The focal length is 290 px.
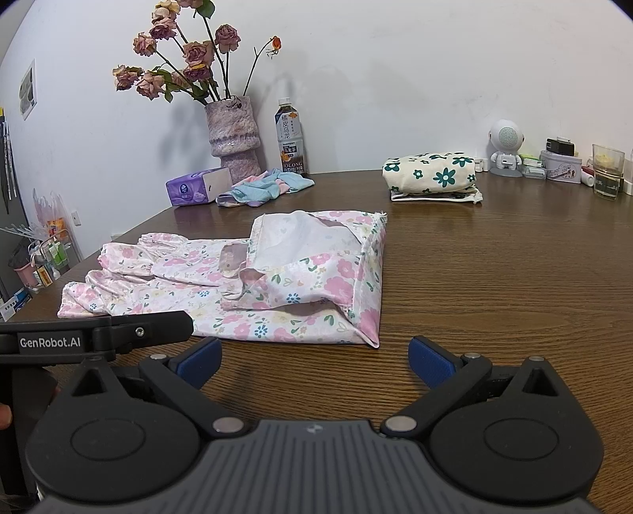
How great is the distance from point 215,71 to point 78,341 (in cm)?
76.9

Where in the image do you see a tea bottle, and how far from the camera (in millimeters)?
(290, 138), 681 millimeters

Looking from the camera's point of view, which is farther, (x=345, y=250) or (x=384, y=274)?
(x=384, y=274)

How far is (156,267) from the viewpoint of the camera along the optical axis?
1.006 ft

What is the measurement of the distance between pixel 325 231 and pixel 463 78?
623 millimetres

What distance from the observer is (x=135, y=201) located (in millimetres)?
1052

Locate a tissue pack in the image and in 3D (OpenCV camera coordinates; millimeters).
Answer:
[198,191], at (-267, -171, 617)

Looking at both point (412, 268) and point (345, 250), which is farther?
point (412, 268)

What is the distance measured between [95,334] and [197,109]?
0.89 m

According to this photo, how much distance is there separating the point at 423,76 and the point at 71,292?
798 mm

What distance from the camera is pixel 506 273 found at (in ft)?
0.76

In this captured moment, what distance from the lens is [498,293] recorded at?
0.686 ft

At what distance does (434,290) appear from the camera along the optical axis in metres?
0.23

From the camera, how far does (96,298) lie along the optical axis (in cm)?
26.5

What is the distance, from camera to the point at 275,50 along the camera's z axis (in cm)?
53.8

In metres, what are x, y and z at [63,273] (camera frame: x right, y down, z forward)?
(-1.557, 0.033, 1.325)

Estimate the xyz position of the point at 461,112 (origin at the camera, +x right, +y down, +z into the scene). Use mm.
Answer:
(349, -373, 581)

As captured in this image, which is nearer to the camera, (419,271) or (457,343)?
(457,343)

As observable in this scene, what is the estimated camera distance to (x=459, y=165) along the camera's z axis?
38.9cm
